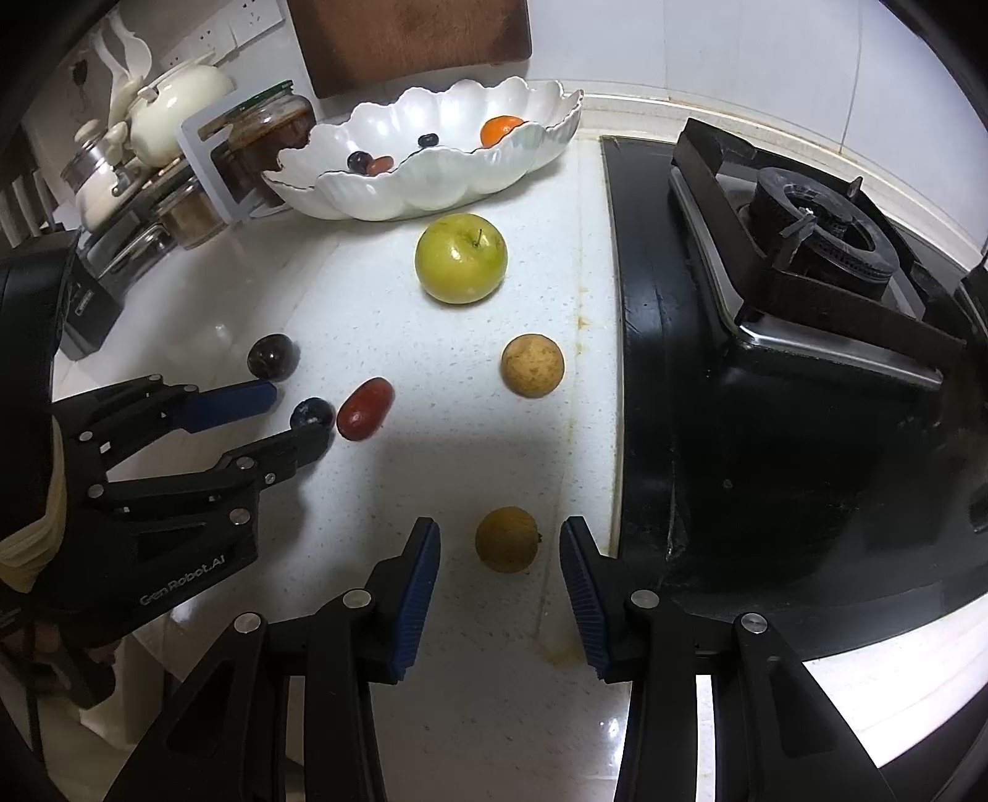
(1) How far is the green apple at pixel (461, 255) to the red date at pixel (362, 413)? Use centimetres. A rough figure will do.
Solution: 9
(2) longest dimension the red date at pixel (362, 413)
Use centimetres. A rough figure will do.
Solution: 3
